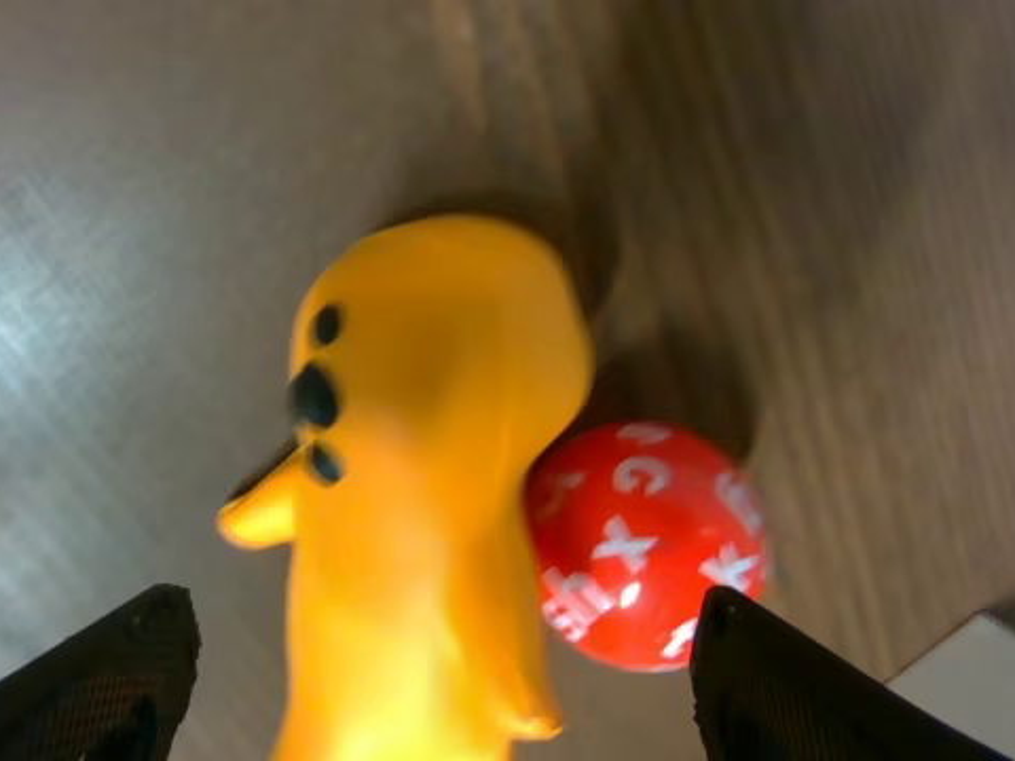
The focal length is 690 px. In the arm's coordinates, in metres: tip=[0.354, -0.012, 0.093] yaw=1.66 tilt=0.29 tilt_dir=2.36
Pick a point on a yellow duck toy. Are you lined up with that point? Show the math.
Yellow duck toy: at (438, 345)
Where the gripper would land: (378, 493)
Error right in the picture ≈ 0.012 m
Error up in the picture ≈ 0.030 m
Picture right, in the arm's axes = (cos(yaw), sin(yaw)) = (cos(1.66), sin(1.66)) = (-0.089, 0.996)
Picture up, in the arm's axes = (-sin(yaw), cos(yaw)) = (-0.996, -0.089)
Move = error right × picture right + error up × picture up = 0.012 × (-0.089, 0.996) + 0.030 × (-0.996, -0.089) = (-0.031, 0.009) m
Goal = tip + move = (0.354, -0.012) + (-0.031, 0.009) = (0.323, -0.003) m
Distance to move = √((-0.031)² + 0.009²) = 0.032 m
Lined up (within 0.02 m)? 0.032 ≥ 0.02, so no
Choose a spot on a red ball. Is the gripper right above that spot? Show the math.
Red ball: at (641, 504)
Where the gripper would land: (378, 493)
Error right in the picture ≈ 0.063 m
Error up in the picture ≈ -0.012 m
Picture right, in the arm's axes = (cos(yaw), sin(yaw)) = (cos(1.66), sin(1.66)) = (-0.089, 0.996)
Picture up, in the arm's axes = (-sin(yaw), cos(yaw)) = (-0.996, -0.089)
Move = error right × picture right + error up × picture up = 0.063 × (-0.089, 0.996) + (-0.012) × (-0.996, -0.089) = (0.006, 0.064) m
Goal = tip + move = (0.354, -0.012) + (0.006, 0.064) = (0.360, 0.052) m
Distance to move = √(0.006² + 0.064²) = 0.064 m
Lined up (within 0.02 m)? 0.064 ≥ 0.02, so no
